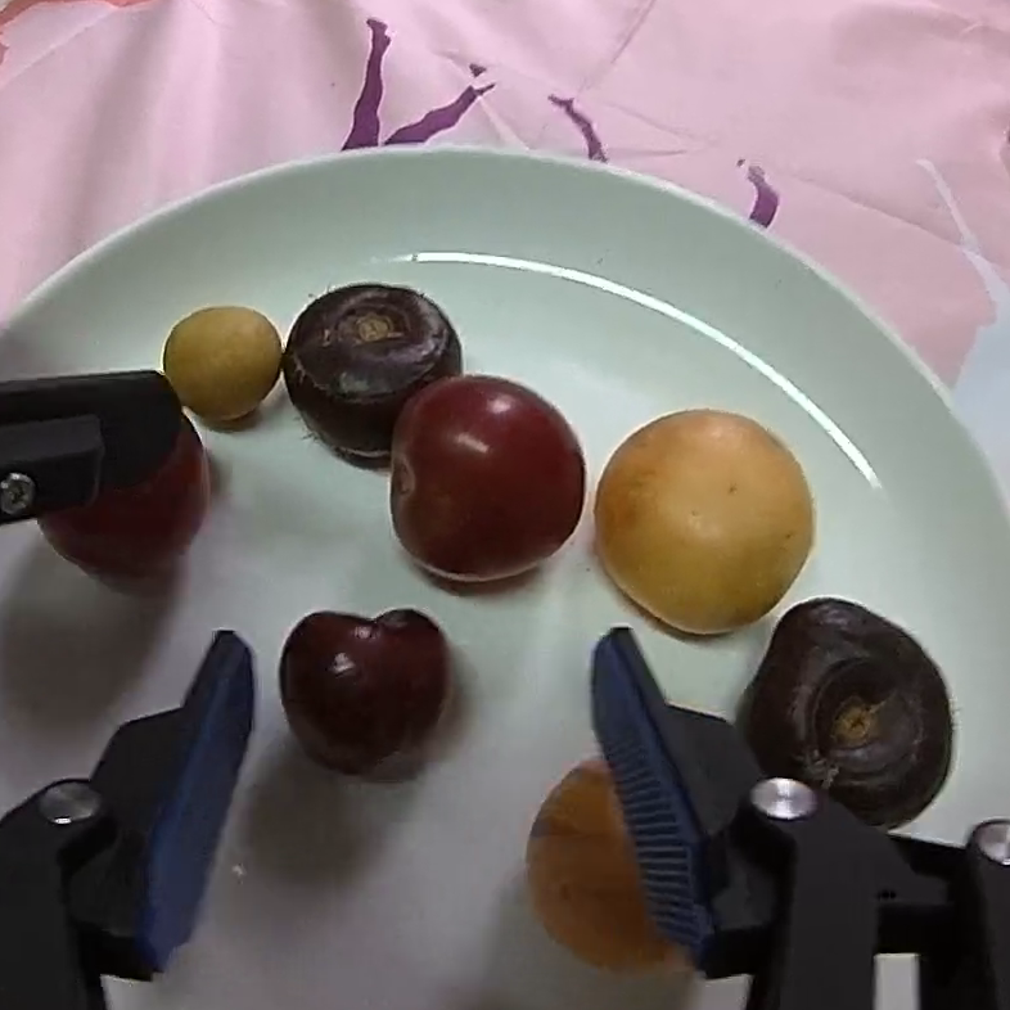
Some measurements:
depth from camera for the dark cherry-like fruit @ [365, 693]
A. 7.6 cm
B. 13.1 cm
B
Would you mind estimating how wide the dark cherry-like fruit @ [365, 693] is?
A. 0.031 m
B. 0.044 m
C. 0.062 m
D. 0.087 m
A
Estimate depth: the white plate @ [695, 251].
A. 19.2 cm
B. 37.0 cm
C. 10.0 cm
A
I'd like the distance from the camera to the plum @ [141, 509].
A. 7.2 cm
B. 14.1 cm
B
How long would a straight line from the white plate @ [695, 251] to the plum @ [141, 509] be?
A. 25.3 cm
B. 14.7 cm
B
